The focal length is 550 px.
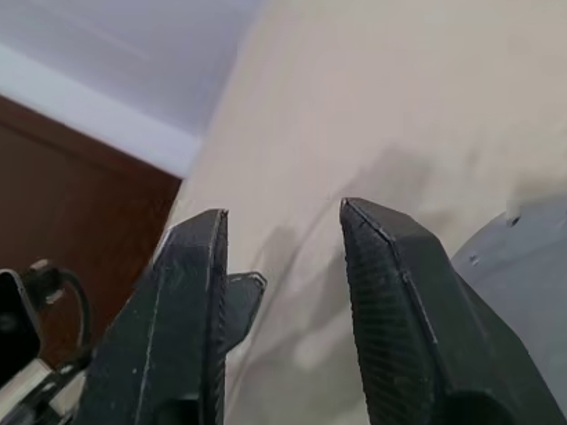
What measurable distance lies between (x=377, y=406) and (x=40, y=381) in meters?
0.173

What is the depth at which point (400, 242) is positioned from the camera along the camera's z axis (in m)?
0.081

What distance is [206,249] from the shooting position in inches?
3.16

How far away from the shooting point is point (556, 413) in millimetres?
65

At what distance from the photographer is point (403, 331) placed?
0.233 feet

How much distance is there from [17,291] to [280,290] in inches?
6.28

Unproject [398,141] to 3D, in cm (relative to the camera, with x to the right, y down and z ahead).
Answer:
(5.7, -3.6, 28.1)

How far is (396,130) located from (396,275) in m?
0.220

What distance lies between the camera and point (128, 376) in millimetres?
62

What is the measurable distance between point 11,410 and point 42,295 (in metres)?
0.054

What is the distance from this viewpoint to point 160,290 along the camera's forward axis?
0.236 ft

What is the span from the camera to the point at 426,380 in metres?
0.064

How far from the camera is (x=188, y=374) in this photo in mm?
62

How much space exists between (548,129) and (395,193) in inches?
3.17

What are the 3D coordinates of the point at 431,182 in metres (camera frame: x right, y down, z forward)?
(0.063, -0.013, 0.242)

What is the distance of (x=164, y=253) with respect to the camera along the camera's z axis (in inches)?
3.13

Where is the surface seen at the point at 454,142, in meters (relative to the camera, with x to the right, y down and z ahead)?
(0.073, -0.030, 0.240)
